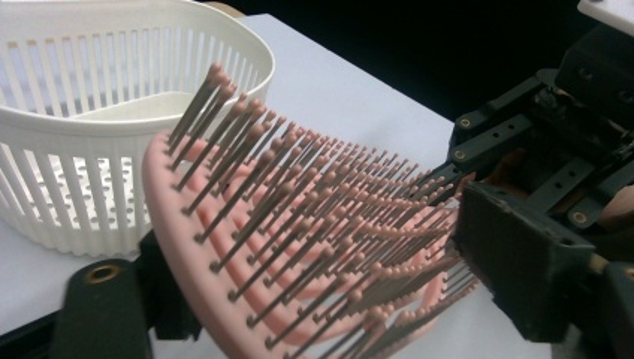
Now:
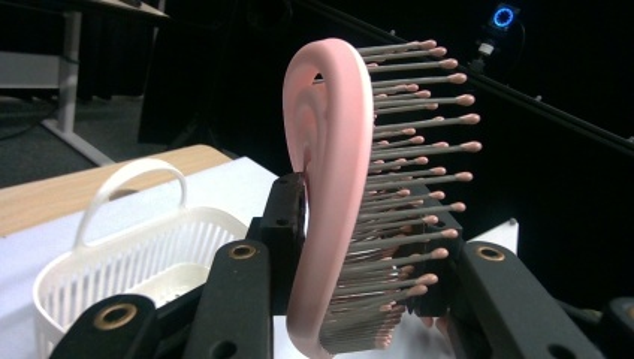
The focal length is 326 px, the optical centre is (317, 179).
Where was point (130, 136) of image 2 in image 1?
hidden
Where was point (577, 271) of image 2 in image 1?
out of view
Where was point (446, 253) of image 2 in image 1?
on the gripper
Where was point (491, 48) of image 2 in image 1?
out of view
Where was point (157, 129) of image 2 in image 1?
hidden
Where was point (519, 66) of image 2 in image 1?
out of view
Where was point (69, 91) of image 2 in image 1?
out of view
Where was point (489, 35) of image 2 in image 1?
out of view
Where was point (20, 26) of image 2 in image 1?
out of view
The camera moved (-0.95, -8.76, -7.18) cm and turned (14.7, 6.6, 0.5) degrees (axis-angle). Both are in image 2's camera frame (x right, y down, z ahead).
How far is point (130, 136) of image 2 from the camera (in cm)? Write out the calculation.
Same point in image 1: hidden, so can't triangulate
Estimated depth ≈ 184.5 cm
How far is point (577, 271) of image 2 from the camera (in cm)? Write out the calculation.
Same point in image 1: out of view, so can't triangulate
Estimated depth ≈ 119.3 cm
